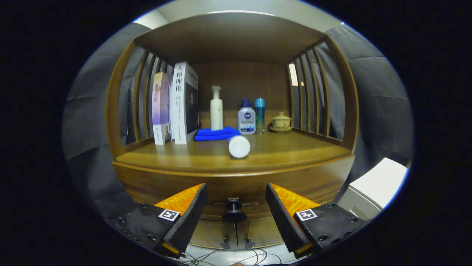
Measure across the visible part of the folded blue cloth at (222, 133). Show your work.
Actual span ≈ 13.0 cm
Edge pixels: (195, 135), (239, 132)
Span in the image = √((239 − 195)² + (135 − 132)²) = 44 px
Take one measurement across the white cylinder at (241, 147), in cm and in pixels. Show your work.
Actual span ≈ 3.6 cm
Edge pixels: (228, 147), (250, 147)
Span in the image = 250 − 228 = 22 px
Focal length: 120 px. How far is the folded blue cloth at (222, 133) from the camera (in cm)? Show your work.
Depth = focal length × actual span / span in the image = 120 × 13.0 / 44 = 35.5 cm
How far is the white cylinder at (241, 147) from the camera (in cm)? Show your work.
Depth = focal length × actual span / span in the image = 120 × 3.6 / 22 = 19.6 cm
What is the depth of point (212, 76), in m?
0.450
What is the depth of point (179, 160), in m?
0.193
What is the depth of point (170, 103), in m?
0.298
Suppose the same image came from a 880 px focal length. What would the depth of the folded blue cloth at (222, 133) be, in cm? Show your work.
Depth = focal length × actual span / span in the image = 880 × 13.0 / 44 = 260.0 cm
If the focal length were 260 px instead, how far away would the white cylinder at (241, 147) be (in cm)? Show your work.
Depth = focal length × actual span / span in the image = 260 × 3.6 / 22 = 42.5 cm
